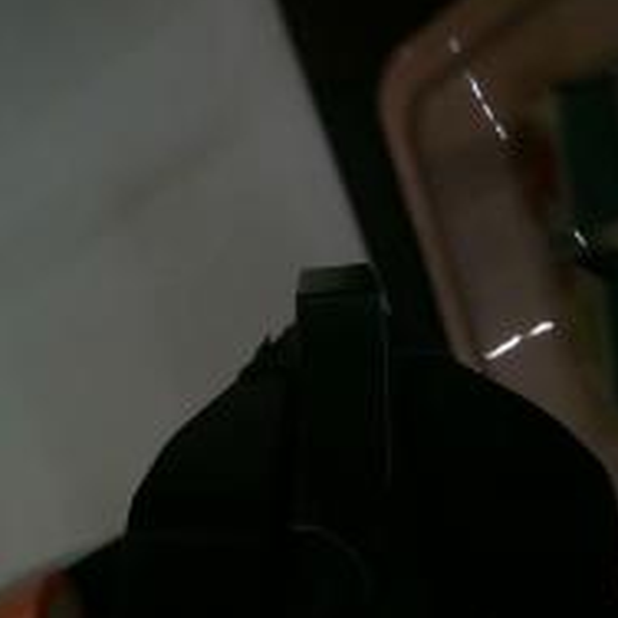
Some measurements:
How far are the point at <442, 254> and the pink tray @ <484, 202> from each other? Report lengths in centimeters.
2.5 centimeters
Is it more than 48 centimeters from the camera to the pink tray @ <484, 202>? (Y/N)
N
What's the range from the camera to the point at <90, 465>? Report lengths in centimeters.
23.8 centimeters
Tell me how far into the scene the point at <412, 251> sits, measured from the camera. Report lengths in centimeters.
21.1 centimeters
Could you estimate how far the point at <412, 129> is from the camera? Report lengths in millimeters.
202 millimeters
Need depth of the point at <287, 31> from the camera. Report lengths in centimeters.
20.7 centimeters
